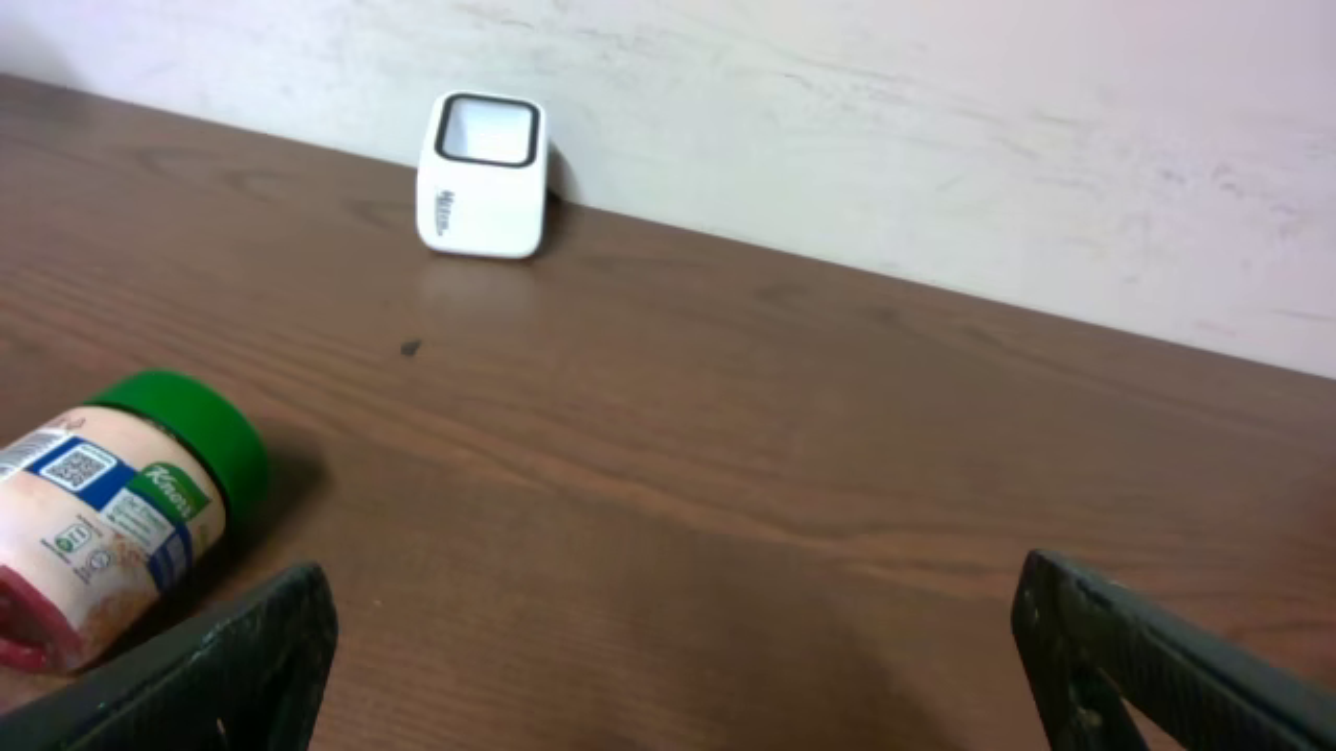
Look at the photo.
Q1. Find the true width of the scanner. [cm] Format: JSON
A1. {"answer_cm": 8.9}

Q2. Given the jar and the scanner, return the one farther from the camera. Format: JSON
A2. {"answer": "scanner"}

